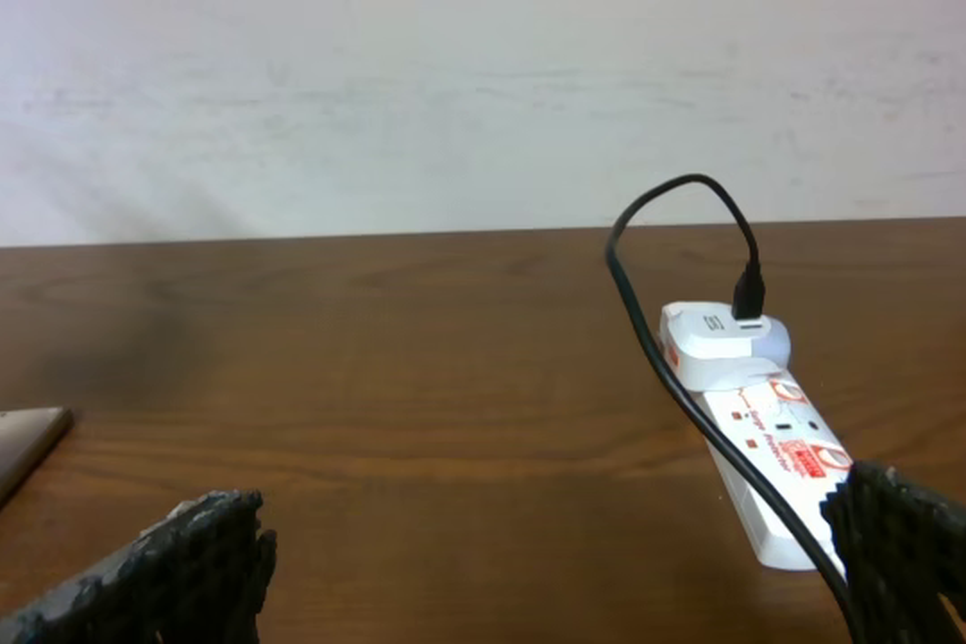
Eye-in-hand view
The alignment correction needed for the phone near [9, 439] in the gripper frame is 31.1 cm left and 13.7 cm down.
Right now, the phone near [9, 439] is 39.9 cm from the gripper tips.
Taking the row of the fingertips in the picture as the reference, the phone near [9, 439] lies above it.
